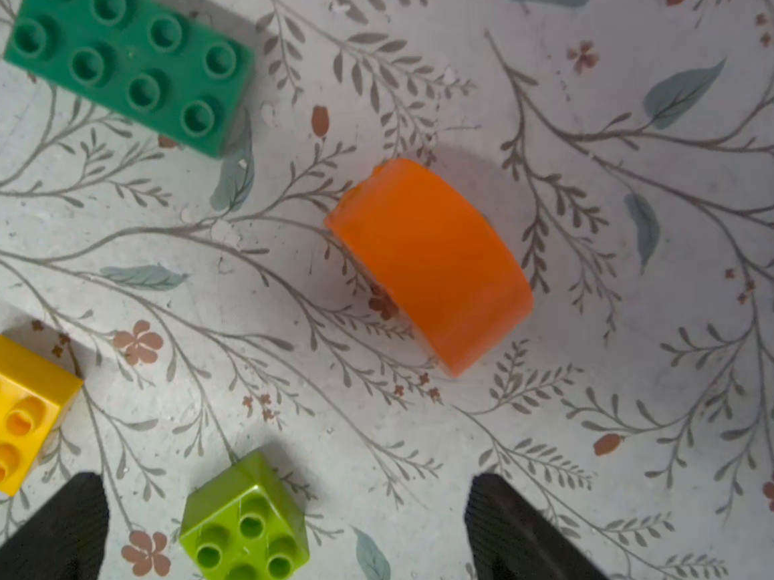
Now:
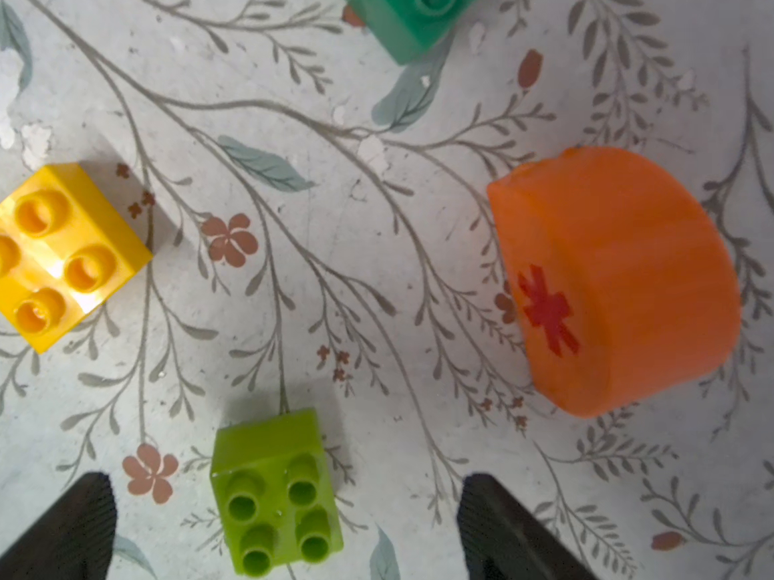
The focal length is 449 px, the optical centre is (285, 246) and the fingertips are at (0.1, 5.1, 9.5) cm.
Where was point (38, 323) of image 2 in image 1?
[1, 473]
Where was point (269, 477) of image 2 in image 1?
[226, 523]
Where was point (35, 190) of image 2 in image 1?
out of view
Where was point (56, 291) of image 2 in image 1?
[7, 443]
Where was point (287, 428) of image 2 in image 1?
[234, 476]
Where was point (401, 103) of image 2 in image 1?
[230, 187]
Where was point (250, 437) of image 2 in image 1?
[209, 494]
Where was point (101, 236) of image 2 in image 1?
[25, 389]
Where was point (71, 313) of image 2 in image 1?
[25, 455]
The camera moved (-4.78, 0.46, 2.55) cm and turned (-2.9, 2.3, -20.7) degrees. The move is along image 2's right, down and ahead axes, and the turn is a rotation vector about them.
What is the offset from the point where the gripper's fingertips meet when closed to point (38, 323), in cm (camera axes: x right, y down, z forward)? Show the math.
In image 1: (1, 473)
Lens distortion: small
With the camera's turn undone = (1, 473) rotated by (2.9, -2.3, 20.7) degrees = (-78, 334)
Shift in x = -78 − 38 = -116 px
Pixels from centre = -78 − 285 = -363 px
Depth = (focal length × move right − pixels from centre × move ahead) / shift = (449 × (-4.78) − (-363) × 2.55) / (-116) = (-2146.22 − (-925.65)) / (-116) = -1220.57 / (-116) = 10.5 cm
Right of the camera = (x − centre x) × depth / focal length = (38 − 285) × 10.5 / 449 = -5.8 cm
Down from the camera = (y − centre y) × depth / focal length = (323 − 246) × 10.5 / 449 = 1.8 cm
Offset = (right, down, depth) − fingertips = (-5.8, 1.8, 10.5) − (0.1, 5.1, 9.5) = (-5.9, -3.3, 1.0) cm
Between the fingers? no
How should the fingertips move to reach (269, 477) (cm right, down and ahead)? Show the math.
In image 1: (226, 523)
Lens distortion: small
With the camera's turn undone = (226, 523) rotated by (2.9, -2.3, 20.7) degrees = (121, 455)
Shift in x = 121 − 269 = -148 px
Pixels from centre = 121 − 285 = -164 px
Depth = (focal length × move right − pixels from centre × move ahead) / shift = (449 × (-4.78) − (-164) × 2.55) / (-148) = (-2146.22 − (-418.2)) / (-148) = -1728.02 / (-148) = 11.7 cm
Right of the camera ≈ -0.4 cm
Down from the camera ≈ 5.6 cm
Offset = (right, down, depth) − fingertips = (-0.4, 5.6, 11.7) − (0.1, 5.1, 9.5) = (-0.5, 0.5, 2.2) cm
Between the fingers? no
